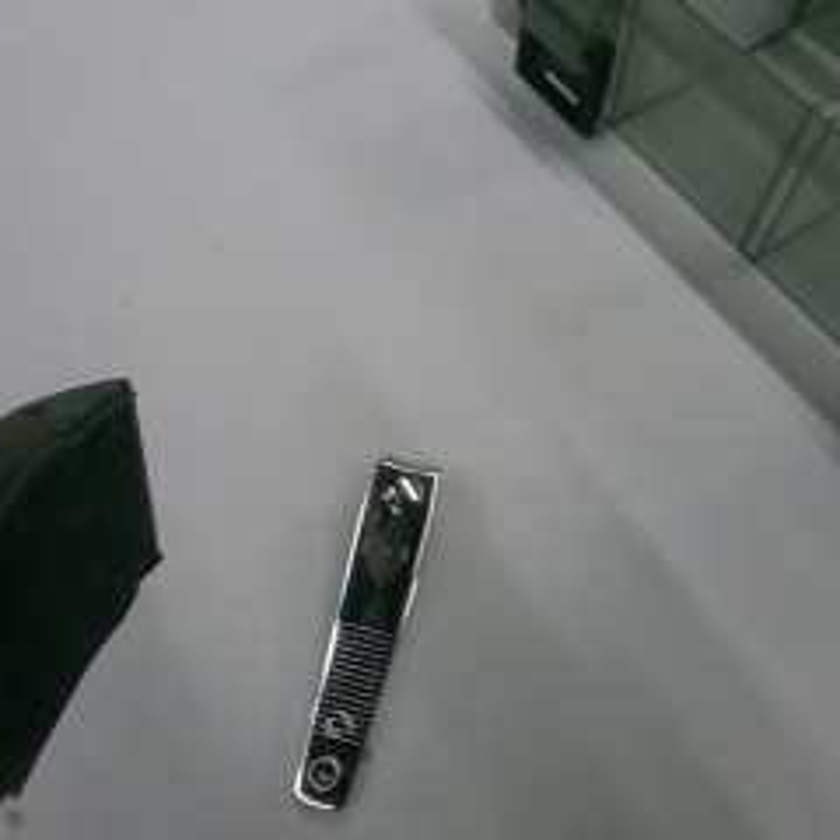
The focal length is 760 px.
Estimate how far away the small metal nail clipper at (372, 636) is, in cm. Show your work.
Actual size: about 1.1 cm
Edges: (334, 628), (395, 642)
Size in the image = sqrt((395 - 334)^2 + (642 - 628)^2) = 63 px
Distance = focal length * actual size / size in the image = 760 * 1.1 / 63 = 13.3 cm
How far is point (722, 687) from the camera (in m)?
0.129
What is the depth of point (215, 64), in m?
0.190
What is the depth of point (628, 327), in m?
0.159
